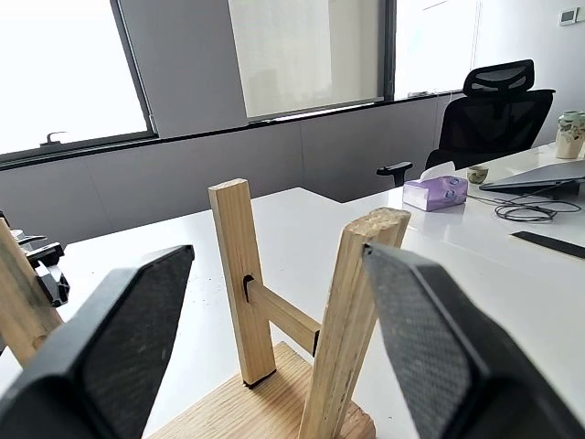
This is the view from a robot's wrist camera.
Can you tell how far the office chair at 494,101 is from the camera?
Options: 0.932 metres | 0.620 metres | 0.412 metres | 1.402 metres
1.402 metres
Can you tell how far the spot at 395,52 is from the camera?
Options: 1.739 metres | 3.351 metres
1.739 metres
Can you tell how far the spot at 293,331 is from the camera?
Options: 0.023 metres | 0.091 metres | 0.046 metres | 0.183 metres
0.183 metres
Can you tell how far the spot at 571,343 is from the camera?
Options: 0.312 metres | 0.171 metres
0.312 metres
Can you tell how far the spot at 440,416 is from the camera?
Options: 0.061 metres | 0.130 metres | 0.278 metres | 0.594 metres
0.061 metres
Can you tell how far the spot at 312,71 is from the camera?
Options: 1.617 metres | 0.744 metres | 0.343 metres
1.617 metres
